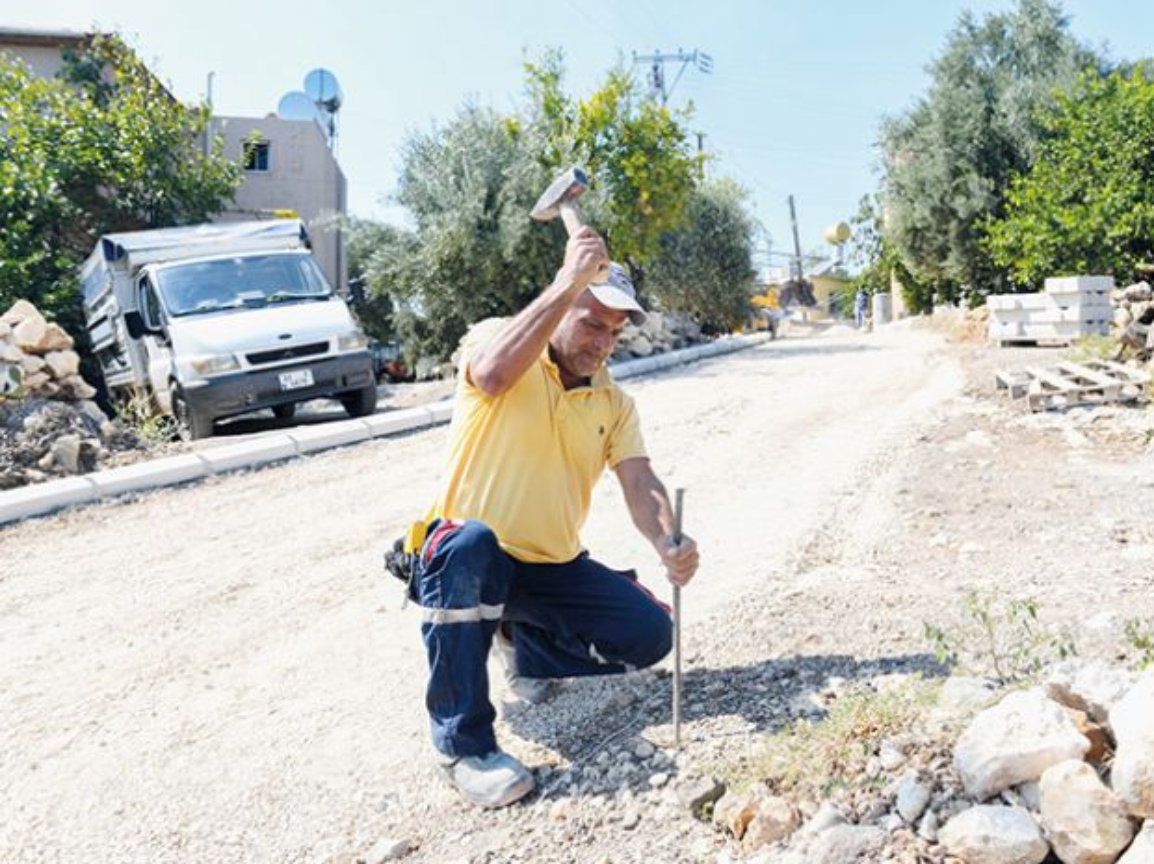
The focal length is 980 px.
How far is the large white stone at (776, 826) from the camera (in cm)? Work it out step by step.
Edges: (748, 823), (800, 823)
True size: about 13.2 cm
Size in the image = 800 - 748 = 52 px
Distance from the camera = focal length * true size / size in the image = 980 * 13.2 / 52 = 248.8 cm
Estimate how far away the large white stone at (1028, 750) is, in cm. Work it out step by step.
Edges: (954, 766), (1075, 712)
True size: about 31.8 cm
Size in the image = sqrt((1075 - 954)^2 + (766 - 712)^2) = 133 px
Distance from the camera = focal length * true size / size in the image = 980 * 31.8 / 133 = 234.3 cm
